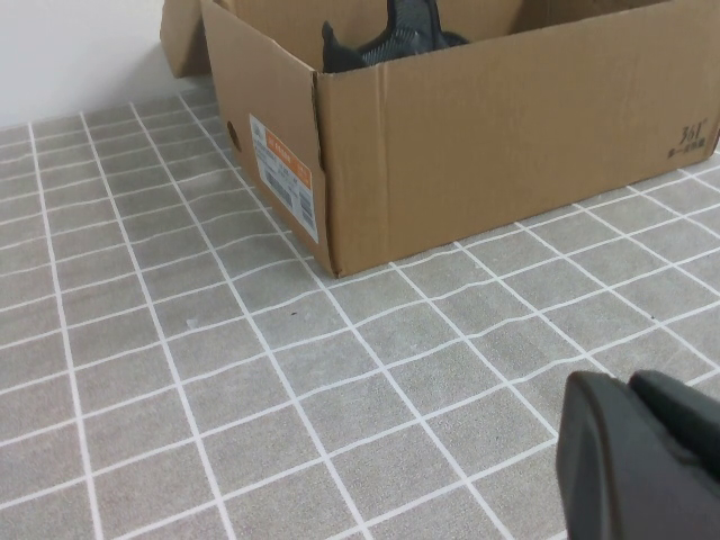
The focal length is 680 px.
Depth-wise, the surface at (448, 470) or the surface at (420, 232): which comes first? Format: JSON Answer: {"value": "surface at (448, 470)"}
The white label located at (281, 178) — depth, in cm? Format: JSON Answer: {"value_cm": 44.5}
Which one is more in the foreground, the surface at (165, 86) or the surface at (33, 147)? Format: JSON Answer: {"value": "surface at (33, 147)"}
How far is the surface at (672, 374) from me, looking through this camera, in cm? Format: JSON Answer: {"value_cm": 33.4}
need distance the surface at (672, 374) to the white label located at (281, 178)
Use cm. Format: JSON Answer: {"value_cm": 25.7}
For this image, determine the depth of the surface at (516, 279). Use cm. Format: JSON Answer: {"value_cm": 40.6}
